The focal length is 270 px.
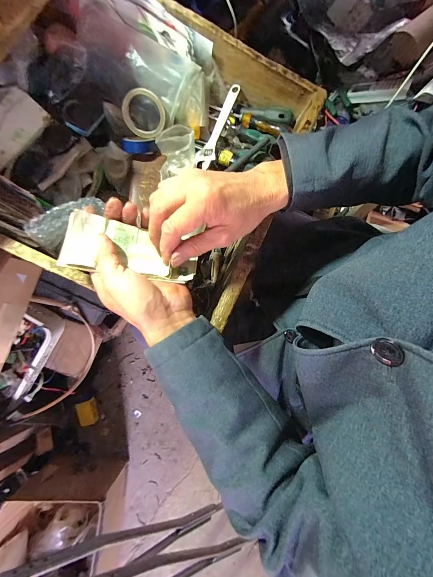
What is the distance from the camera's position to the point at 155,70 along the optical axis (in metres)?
0.370

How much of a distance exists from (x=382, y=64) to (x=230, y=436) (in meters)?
0.788

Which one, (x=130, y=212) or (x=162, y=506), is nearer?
(x=130, y=212)

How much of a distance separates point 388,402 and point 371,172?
238 millimetres

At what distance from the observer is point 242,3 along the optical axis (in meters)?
0.613

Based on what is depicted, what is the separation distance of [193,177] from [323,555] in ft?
1.072

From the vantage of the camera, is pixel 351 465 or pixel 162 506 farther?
pixel 162 506

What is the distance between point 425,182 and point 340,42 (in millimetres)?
521

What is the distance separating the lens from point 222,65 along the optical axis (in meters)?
0.400

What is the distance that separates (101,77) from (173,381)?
434mm

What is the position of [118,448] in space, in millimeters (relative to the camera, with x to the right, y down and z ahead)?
(-336, 550, 920)

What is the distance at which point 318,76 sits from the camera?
63.0 cm

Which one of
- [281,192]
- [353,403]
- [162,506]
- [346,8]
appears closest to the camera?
[353,403]

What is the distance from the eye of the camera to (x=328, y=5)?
0.590 metres

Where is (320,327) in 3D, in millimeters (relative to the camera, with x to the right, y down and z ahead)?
(89, 34, 229)

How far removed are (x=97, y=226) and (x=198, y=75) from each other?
0.287 meters

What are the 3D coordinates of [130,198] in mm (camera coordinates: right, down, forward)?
(-130, -136, 405)

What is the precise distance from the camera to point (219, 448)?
0.261m

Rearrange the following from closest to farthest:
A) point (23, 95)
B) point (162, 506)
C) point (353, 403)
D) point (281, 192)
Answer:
point (353, 403), point (281, 192), point (23, 95), point (162, 506)

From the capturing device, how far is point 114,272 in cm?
26.8

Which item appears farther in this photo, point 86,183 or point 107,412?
point 107,412

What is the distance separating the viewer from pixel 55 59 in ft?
1.228

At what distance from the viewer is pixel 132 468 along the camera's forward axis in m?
0.902
